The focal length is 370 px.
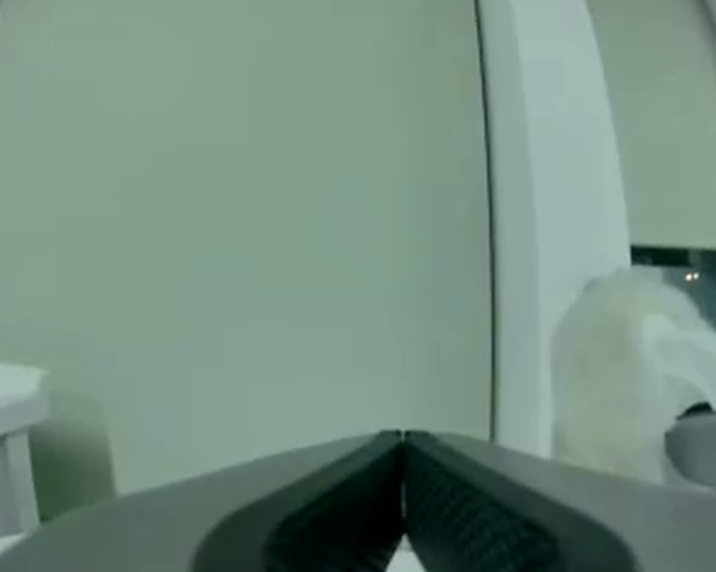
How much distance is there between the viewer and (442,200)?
0.768 metres

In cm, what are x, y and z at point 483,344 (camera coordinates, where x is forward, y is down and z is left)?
(74.5, 12.7, -26.3)

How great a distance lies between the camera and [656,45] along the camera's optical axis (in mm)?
845

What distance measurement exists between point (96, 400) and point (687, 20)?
83.72 inches

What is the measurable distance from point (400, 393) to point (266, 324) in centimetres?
30.0

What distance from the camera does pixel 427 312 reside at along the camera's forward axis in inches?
29.31

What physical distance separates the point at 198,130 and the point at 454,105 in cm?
59.1

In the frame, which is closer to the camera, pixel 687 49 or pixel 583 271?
pixel 583 271

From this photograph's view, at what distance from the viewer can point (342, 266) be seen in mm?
743

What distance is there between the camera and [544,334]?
580 mm

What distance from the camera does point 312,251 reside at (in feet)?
2.432

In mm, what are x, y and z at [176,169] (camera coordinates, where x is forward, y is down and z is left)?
(738, -243, 394)

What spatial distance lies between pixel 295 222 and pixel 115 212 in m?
0.397

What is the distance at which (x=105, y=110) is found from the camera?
2.423ft

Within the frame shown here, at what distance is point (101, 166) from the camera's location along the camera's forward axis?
0.729m

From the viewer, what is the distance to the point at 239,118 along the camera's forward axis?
75.3 cm

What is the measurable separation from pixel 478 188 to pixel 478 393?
0.452 meters

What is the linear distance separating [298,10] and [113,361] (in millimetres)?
910

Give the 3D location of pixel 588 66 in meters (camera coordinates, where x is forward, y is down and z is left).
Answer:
(0.616, -0.476, -0.490)
